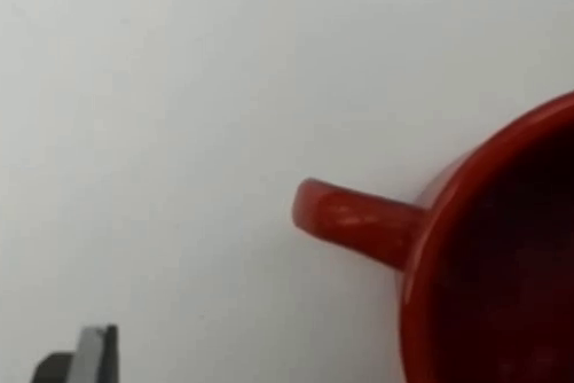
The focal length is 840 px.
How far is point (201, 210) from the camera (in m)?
0.249
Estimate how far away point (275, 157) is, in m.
0.243
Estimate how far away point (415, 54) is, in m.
0.234
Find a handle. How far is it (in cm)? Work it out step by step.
Position in the image: (358, 219)
Edge pixels: (344, 248), (365, 194)
Apparent size = sqrt((365 - 344)**2 + (248 - 194)**2) = 58 px
True size ~ 1.3 cm
Depth = focal length * true size / apparent size = 840 * 1.3 / 58 = 18.8 cm
